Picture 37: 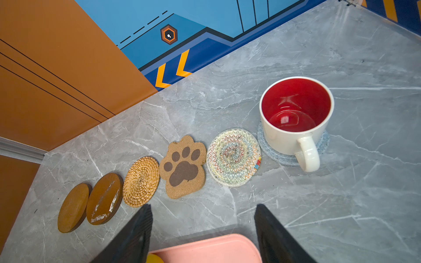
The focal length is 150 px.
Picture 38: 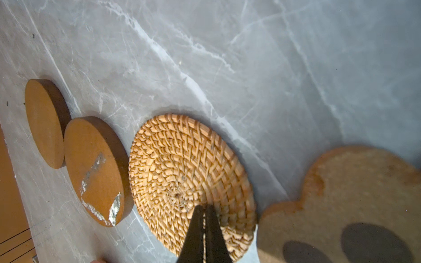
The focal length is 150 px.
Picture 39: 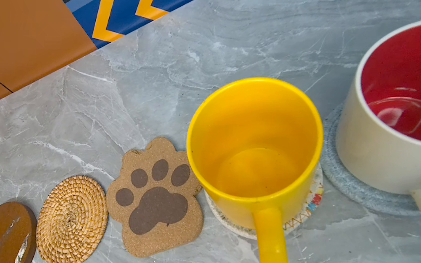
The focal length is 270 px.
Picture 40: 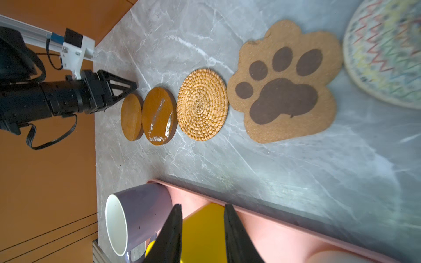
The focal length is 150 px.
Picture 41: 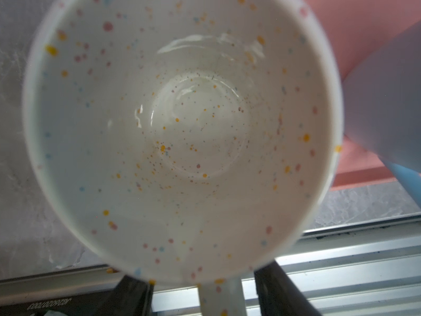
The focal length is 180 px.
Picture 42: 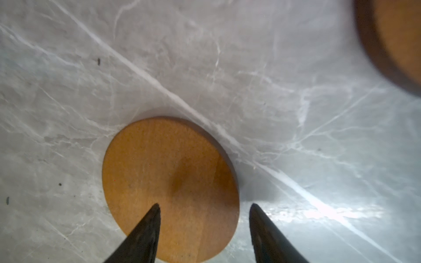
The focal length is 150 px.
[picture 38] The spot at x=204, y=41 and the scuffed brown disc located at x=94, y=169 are 14.9 cm apart.
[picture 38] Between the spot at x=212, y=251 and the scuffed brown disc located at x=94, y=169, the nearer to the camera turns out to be the spot at x=212, y=251.
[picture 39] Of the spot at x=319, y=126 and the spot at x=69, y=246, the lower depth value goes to the spot at x=319, y=126.
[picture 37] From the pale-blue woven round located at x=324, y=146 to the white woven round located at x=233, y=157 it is 14.1 cm.
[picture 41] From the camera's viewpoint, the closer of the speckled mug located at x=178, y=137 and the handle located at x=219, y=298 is the handle.
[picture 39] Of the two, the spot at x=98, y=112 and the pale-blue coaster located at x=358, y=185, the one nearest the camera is the pale-blue coaster located at x=358, y=185.
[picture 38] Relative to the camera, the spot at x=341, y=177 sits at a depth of 6.2 cm.
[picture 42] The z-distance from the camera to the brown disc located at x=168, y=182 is 10.3 cm.
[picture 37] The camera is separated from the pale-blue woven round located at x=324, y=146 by 22.6 cm.
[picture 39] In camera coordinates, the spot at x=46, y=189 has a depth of 32.3 cm.
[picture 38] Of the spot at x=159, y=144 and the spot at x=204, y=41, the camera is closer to the spot at x=204, y=41.
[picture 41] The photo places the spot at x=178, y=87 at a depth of 12.2 cm.
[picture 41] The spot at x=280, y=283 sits 6.8 cm from the camera.
